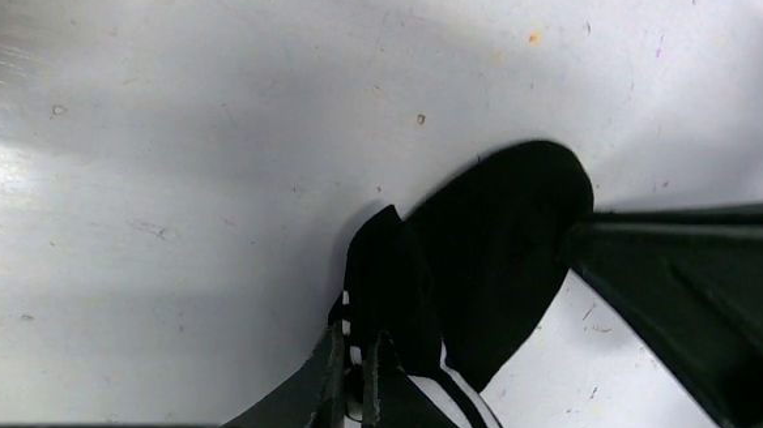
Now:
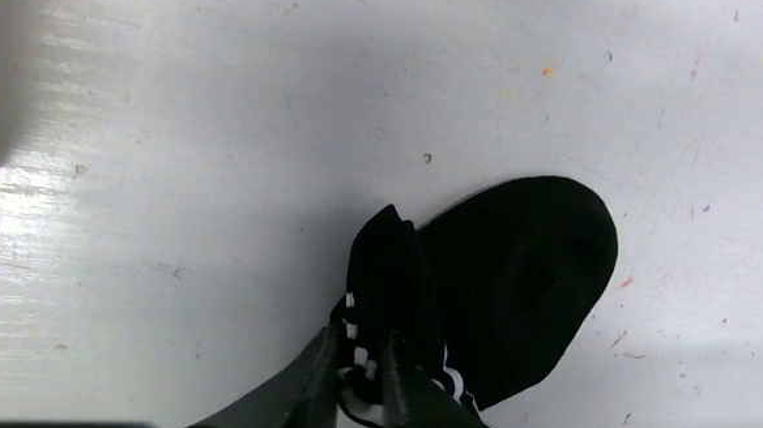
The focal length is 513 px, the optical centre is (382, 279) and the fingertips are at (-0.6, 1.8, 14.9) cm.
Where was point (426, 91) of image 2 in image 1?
[422, 50]
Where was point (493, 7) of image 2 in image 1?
out of view
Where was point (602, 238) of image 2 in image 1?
[581, 198]
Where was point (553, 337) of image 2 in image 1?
[529, 311]
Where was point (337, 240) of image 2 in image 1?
[332, 204]
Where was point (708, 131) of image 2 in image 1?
[669, 107]
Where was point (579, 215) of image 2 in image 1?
[561, 183]
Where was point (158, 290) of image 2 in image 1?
[141, 252]
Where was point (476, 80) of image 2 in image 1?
[468, 41]
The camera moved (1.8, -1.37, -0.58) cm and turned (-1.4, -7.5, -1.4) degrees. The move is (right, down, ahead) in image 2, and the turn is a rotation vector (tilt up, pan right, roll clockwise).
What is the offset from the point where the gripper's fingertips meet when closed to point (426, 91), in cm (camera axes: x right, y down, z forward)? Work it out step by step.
Match in image 1: (422, 50)
Lens distortion: small
With the camera's turn undone = (422, 50) rotated by (1.4, 7.5, 1.4) degrees = (497, 32)
Shift in x = 497 − 426 = 71 px
Pixels from centre = 497 − 382 = 115 px
Depth = (focal length × move right − pixels from centre × move ahead) / shift = (513 × 1.8 − 115 × (-0.58)) / 71 = (923.4 − (-66.7)) / 71 = 990.1 / 71 = 13.9 cm
Right of the camera = (x − centre x) × depth / focal length = (426 − 382) × 13.9 / 513 = 1.2 cm
Down from the camera = (y − centre y) × depth / focal length = (91 − 279) × 13.9 / 513 = -5.1 cm
Offset = (right, down, depth) − fingertips = (1.2, -5.1, 13.9) − (-0.6, 1.8, 14.9) = (1.8, -6.9, -1.0) cm
Between the fingers? no
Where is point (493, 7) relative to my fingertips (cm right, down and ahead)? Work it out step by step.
Match in image 1: out of view, so can't triangulate
Depth ≈ 13.5 cm
Right of the camera ≈ 3.0 cm
Down from the camera ≈ -7.3 cm
Offset = (right, down, depth) − fingertips = (3.0, -7.3, 13.5) − (-0.6, 1.8, 14.9) = (3.6, -9.1, -1.4) cm
Between the fingers? no
